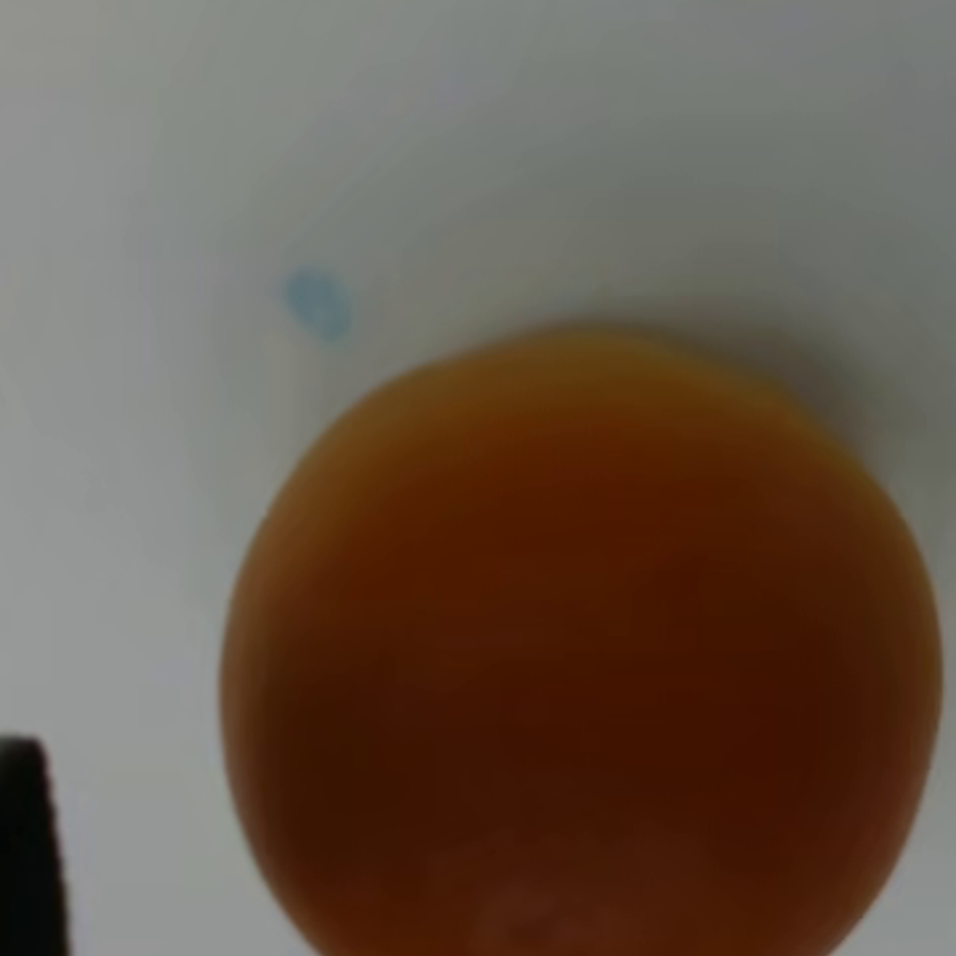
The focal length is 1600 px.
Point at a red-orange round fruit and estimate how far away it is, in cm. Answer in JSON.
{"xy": [579, 667], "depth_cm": 12.6}
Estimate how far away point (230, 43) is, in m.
0.154
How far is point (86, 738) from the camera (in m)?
0.177
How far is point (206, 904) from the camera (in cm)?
18.4
